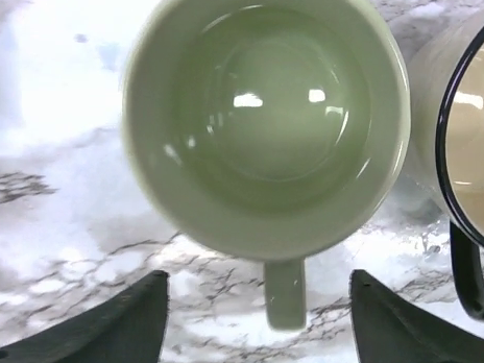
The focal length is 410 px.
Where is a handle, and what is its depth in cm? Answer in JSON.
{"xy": [285, 275], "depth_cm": 14.8}
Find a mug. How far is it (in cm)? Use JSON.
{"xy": [268, 117], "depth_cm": 20.5}
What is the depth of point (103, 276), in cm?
24.0
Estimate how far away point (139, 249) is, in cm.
23.3
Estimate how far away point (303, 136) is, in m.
0.207
